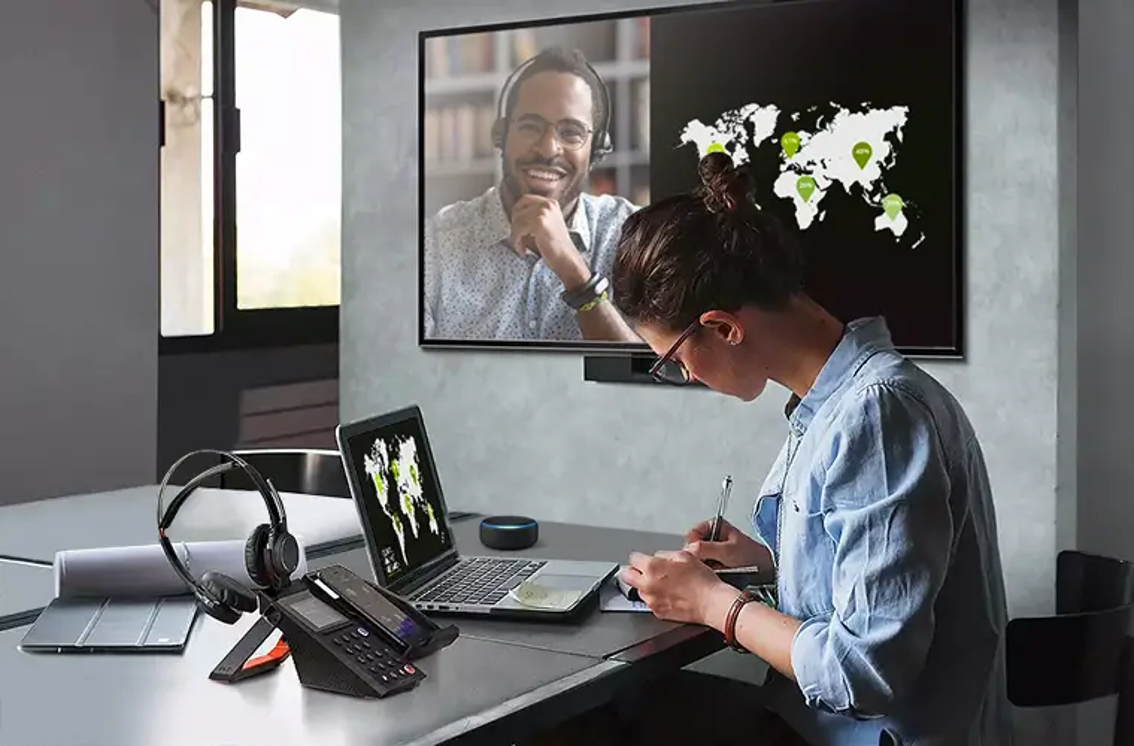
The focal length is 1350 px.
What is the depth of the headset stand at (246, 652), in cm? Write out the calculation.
Edges: (265, 617), (210, 679)
Real span parallel to the image plane ≈ 10.0 cm
Span in pixels = √((265 − 210)² + (679 − 617)²) = 83 px
Distance from the camera = focal length × real span / span in pixels = 1350 × 10.0 / 83 = 162.7 cm
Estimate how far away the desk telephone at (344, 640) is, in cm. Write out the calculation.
Edges: (214, 600), (456, 628)
Real span parallel to the image plane ≈ 29.4 cm
Span in pixels = √((456 − 214)² + (628 − 600)²) = 244 px
Distance from the camera = focal length × real span / span in pixels = 1350 × 29.4 / 244 = 162.7 cm
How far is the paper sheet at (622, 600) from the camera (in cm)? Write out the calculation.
Edges: (599, 608), (650, 610)
Real span parallel to the image plane ≈ 7.4 cm
Span in pixels = √((650 − 599)² + (610 − 608)²) = 51 px
Distance from the camera = focal length × real span / span in pixels = 1350 × 7.4 / 51 = 195.9 cm
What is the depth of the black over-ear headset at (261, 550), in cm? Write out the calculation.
Edges: (181, 457), (276, 595)
Real span parallel to the image plane ≈ 20.3 cm
Span in pixels = √((276 − 181)² + (595 − 457)²) = 168 px
Distance from the camera = focal length × real span / span in pixels = 1350 × 20.3 / 168 = 163.1 cm
